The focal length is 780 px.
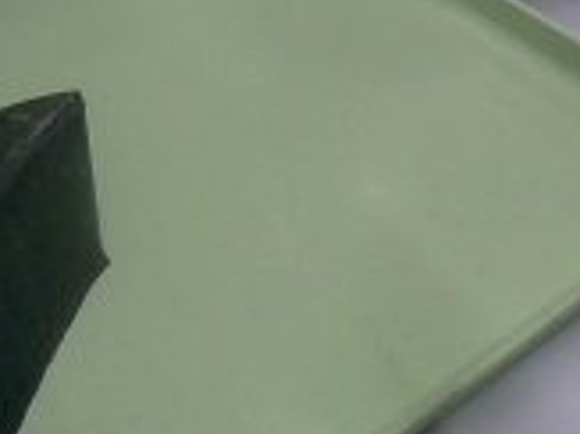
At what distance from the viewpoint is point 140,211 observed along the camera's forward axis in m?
0.233

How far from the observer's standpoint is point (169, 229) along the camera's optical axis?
22.7 centimetres

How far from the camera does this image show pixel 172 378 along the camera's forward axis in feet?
0.640

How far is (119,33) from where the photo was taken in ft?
0.966

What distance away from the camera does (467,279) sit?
19.7 centimetres

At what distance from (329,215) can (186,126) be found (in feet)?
0.208

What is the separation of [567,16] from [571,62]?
1.52 inches

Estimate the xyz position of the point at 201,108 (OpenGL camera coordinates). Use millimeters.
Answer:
(-29, 36, -259)

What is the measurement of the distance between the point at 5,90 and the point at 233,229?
11.6 centimetres

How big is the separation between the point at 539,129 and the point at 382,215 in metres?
0.056

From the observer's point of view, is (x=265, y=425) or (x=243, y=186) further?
(x=243, y=186)

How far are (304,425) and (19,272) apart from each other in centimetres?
11.0

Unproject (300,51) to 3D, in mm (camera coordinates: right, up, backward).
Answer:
(4, 58, -269)

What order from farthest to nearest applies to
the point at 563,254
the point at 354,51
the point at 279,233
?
1. the point at 354,51
2. the point at 279,233
3. the point at 563,254

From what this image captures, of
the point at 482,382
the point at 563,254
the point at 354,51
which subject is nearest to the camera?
the point at 482,382

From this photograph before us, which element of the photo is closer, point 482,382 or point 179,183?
point 482,382

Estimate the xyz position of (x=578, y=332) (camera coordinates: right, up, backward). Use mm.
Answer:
(70, -28, -185)

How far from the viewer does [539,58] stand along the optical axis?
0.243 meters

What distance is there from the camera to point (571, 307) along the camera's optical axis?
179mm

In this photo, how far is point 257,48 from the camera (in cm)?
27.5

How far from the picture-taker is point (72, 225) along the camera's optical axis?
3.86 inches

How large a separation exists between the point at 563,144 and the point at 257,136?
93mm

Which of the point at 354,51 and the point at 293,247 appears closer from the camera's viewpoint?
the point at 293,247
